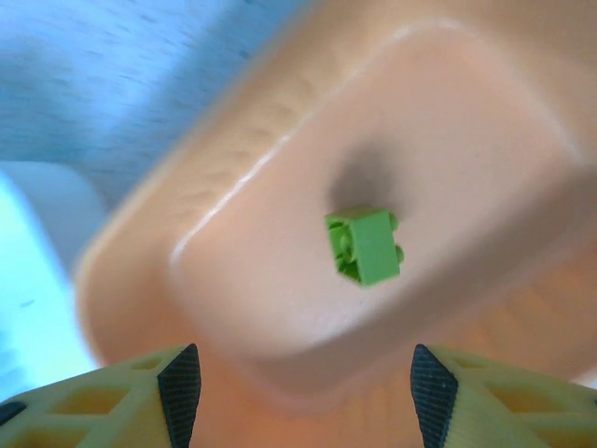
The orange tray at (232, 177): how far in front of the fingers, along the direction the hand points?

Estimated 4.8 inches.

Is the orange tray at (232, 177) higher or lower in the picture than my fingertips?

In the picture, the orange tray at (232, 177) appears higher than the fingertips.

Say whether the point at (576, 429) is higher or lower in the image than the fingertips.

The point at (576, 429) is lower in the image.

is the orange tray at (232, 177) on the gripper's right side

nope

